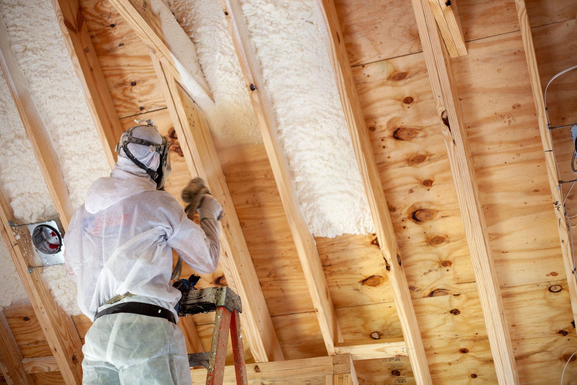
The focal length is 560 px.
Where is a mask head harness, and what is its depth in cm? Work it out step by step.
Location: (151, 147)
Edge pixels: (130, 127), (165, 180)
Span in pixels = √((165 − 130)² + (180 − 127)²) = 64 px
Actual span ≈ 28.1 cm
Distance = focal length × actual span ÷ span in pixels = 560 × 28.1 ÷ 64 = 245.9 cm
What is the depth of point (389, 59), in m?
2.805
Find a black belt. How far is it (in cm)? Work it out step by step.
Location: (138, 310)
Edge pixels: (96, 313), (172, 312)
Span in pixels = √((172 − 96)² + (313 − 312)²) = 76 px
Actual span ≈ 30.7 cm
Distance = focal length × actual span ÷ span in pixels = 560 × 30.7 ÷ 76 = 226.2 cm
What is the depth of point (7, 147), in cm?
324.7
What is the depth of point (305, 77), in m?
2.784
